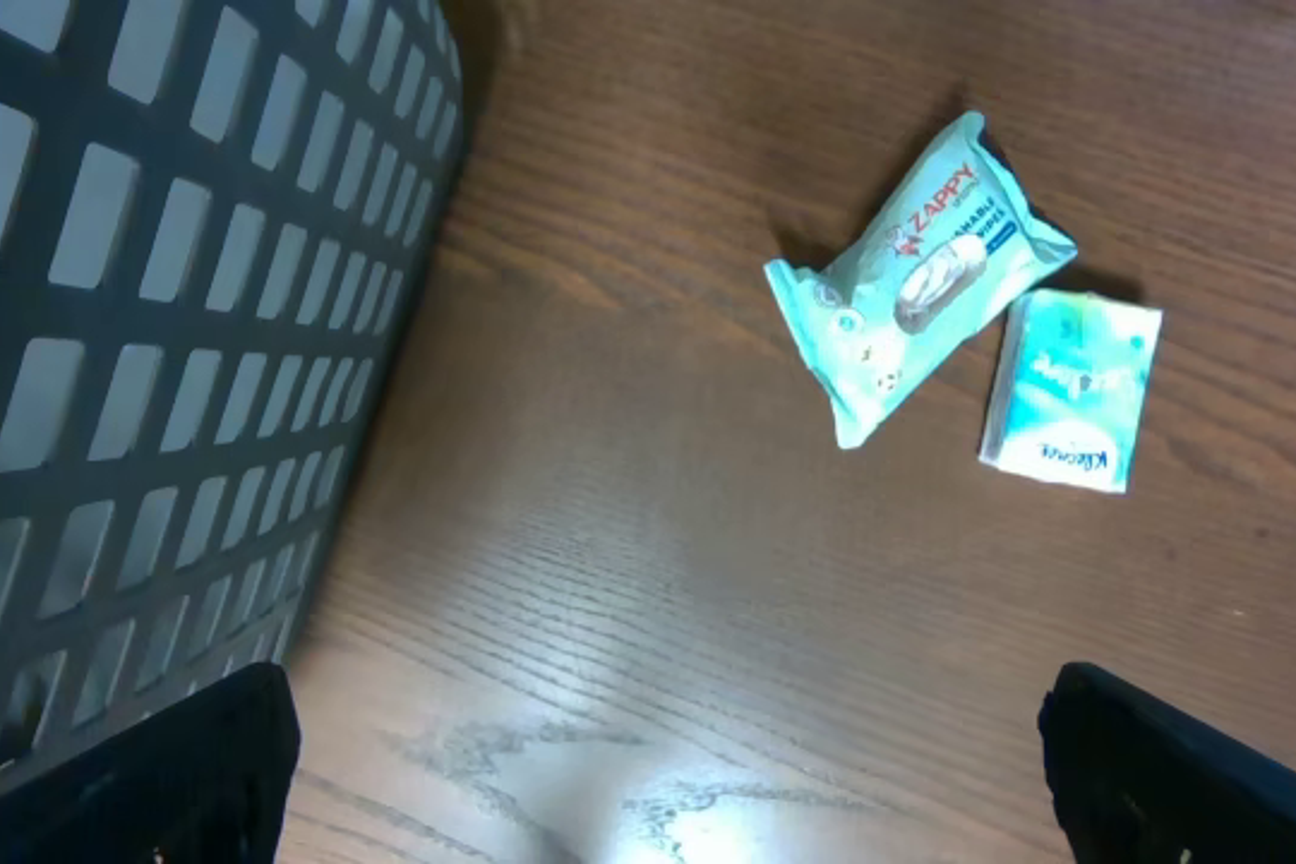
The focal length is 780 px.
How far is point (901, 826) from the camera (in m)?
0.345
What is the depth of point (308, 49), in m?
0.190
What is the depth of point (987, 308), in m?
0.309
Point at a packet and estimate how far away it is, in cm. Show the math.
Pixel: (956, 248)
Edges: (804, 362), (1024, 195)
Span in the image = √((1024 - 804)² + (362 - 195)²) = 276 px
Real span ≈ 10.5 cm
Distance from the camera = focal length × real span / span in the image = 780 × 10.5 / 276 = 29.7 cm
